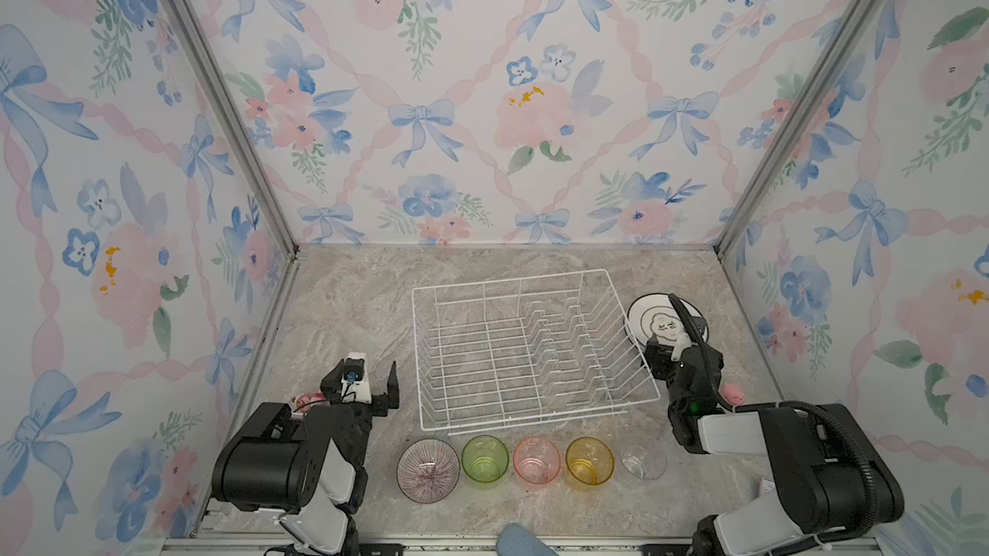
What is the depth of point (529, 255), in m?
1.214
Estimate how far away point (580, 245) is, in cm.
127.4
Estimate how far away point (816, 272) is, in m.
0.924
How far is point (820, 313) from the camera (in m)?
0.910
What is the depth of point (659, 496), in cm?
83.3
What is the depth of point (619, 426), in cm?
91.6
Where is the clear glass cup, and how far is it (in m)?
(639, 462), 0.866 m
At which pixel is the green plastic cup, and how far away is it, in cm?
(486, 458), 86.3 cm
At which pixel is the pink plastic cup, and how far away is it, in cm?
(537, 460), 86.3 cm
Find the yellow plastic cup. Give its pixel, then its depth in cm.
(590, 461), 85.8 cm
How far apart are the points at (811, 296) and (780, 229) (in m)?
0.184
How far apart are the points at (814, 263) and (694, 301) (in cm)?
25.8
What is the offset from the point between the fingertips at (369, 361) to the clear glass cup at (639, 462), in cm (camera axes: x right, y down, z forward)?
52.3, 18.9, -2.2
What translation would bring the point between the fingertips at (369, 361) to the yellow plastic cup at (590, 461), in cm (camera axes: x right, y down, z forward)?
42.7, 18.4, -3.0
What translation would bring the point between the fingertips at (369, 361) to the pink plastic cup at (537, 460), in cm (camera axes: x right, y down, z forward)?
32.7, 18.5, -2.5
